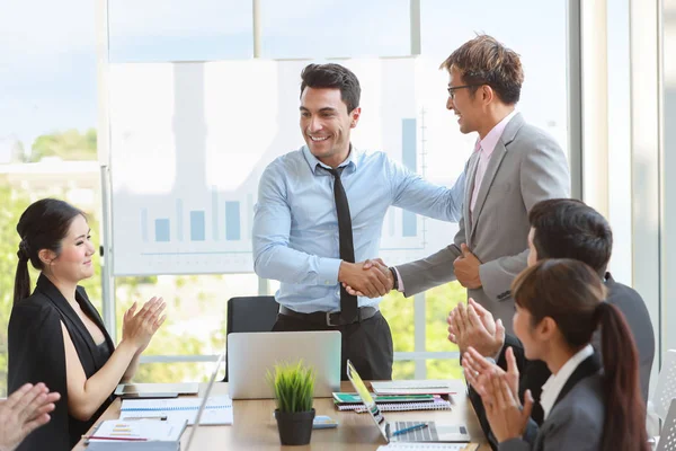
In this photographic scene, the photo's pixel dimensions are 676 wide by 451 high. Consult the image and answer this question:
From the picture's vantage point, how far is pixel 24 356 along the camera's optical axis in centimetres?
309

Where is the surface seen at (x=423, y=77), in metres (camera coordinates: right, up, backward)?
(0.49, 0.86, -5.28)

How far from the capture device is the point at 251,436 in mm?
2670

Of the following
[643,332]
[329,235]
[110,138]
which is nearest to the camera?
[643,332]

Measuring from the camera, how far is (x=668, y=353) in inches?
128

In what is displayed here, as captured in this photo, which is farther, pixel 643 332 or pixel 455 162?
pixel 455 162

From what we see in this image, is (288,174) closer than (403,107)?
Yes

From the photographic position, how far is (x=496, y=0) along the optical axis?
5.32m

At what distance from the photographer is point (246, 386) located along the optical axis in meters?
3.13

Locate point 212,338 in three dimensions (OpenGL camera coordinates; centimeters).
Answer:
(-76, -69, -549)

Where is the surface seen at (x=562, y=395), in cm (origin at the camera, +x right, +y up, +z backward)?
(53, -40, -212)

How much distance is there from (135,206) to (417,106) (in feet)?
5.52

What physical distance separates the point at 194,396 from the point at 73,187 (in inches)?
99.5

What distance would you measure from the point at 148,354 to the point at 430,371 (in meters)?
1.72

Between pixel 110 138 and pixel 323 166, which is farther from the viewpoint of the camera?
pixel 110 138

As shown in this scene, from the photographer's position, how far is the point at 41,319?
3119 mm

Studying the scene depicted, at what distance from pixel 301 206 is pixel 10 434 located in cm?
175

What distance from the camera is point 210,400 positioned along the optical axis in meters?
3.14

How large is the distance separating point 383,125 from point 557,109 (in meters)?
1.07

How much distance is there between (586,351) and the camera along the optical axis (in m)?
2.14

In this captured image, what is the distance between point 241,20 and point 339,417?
10.3 feet

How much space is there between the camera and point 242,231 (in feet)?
16.9

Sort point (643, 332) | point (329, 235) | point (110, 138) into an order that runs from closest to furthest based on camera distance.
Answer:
point (643, 332) < point (329, 235) < point (110, 138)
